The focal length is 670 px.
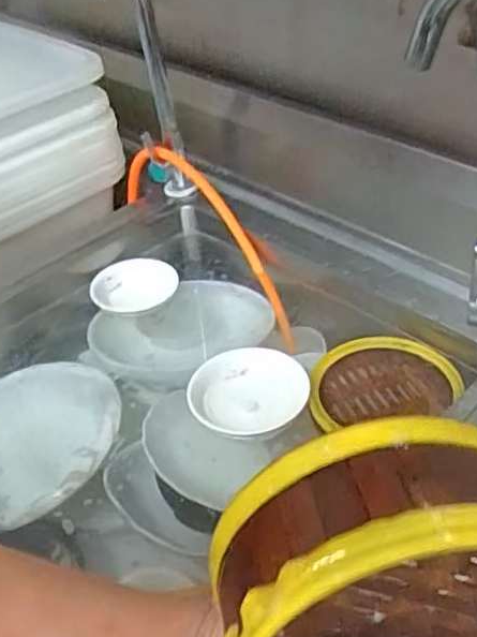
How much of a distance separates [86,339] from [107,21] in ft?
1.784

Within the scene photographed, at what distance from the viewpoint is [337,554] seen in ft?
0.786

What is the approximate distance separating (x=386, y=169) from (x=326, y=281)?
0.156 metres

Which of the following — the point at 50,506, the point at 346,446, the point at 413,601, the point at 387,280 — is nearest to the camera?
the point at 346,446

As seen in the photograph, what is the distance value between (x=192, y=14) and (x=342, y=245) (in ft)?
1.999

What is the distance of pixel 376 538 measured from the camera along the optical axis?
23.7cm

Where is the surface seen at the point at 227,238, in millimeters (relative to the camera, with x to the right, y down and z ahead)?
(-13, -110, 956)

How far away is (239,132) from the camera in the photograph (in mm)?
959

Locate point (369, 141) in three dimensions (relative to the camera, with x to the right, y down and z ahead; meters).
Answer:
(0.162, -0.217, 0.840)

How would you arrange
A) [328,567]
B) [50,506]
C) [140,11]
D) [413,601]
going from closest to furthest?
[328,567] < [413,601] < [50,506] < [140,11]

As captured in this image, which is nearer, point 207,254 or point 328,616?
point 328,616

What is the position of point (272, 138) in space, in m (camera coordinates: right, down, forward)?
(0.048, -0.242, 0.936)

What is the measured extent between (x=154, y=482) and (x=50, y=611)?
320mm

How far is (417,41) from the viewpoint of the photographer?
0.627m

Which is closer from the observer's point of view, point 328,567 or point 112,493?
point 328,567

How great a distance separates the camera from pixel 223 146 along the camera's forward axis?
3.261 feet

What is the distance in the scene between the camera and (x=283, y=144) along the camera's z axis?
0.930m

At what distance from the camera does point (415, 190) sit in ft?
2.707

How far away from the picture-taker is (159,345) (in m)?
0.846

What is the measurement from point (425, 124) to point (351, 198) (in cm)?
14.4

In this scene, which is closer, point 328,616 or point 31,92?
point 328,616

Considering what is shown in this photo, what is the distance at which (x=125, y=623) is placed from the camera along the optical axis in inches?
14.39

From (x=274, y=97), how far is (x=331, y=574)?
73.8 cm
